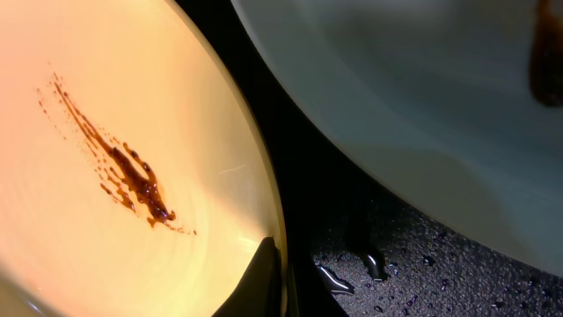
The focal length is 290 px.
estimated depth of the thin brownish puddle at (129, 185): 10.5 cm
planar gripper move to the thin brownish puddle at (129, 185): 5.5 cm to the left and 1.8 cm up
